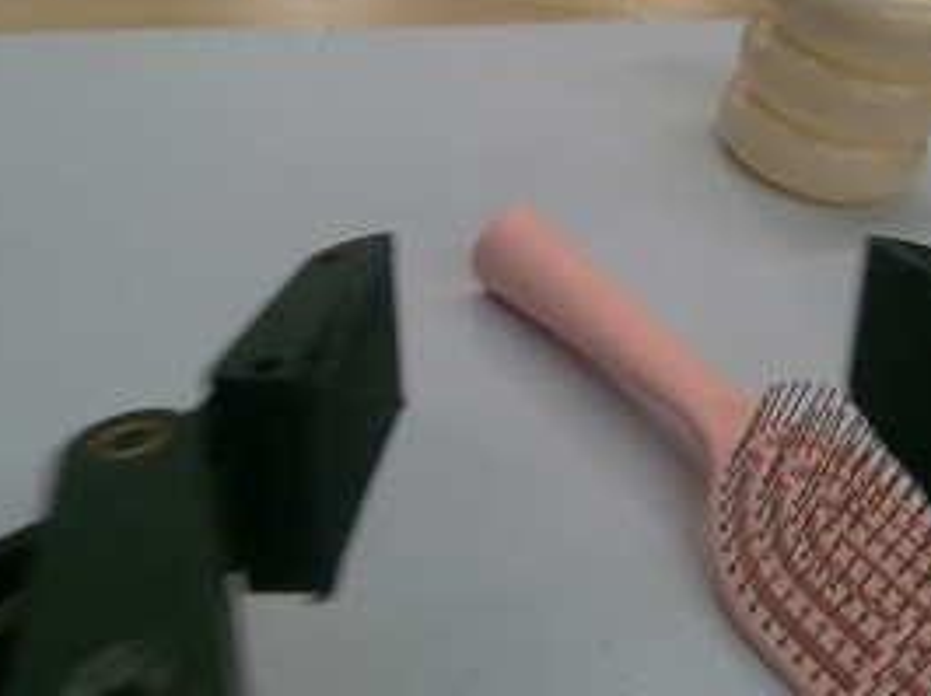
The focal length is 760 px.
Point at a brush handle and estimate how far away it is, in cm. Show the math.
Location: (530, 267)
Opposite edges: (486, 229), (733, 441)
Apparent span = √((733 − 486)² + (441 − 229)²) = 326 px
Physical span ≈ 10.4 cm
Depth = focal length × physical span ÷ apparent span = 760 × 10.4 ÷ 326 = 24.2 cm
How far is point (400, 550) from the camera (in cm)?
19.0
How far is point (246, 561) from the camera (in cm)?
7.5
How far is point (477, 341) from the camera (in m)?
0.250
